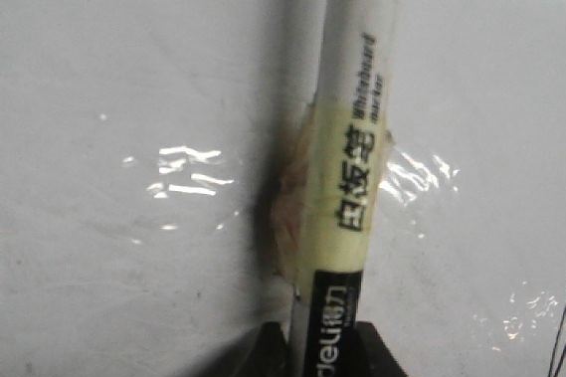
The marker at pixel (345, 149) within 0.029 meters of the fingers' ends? no
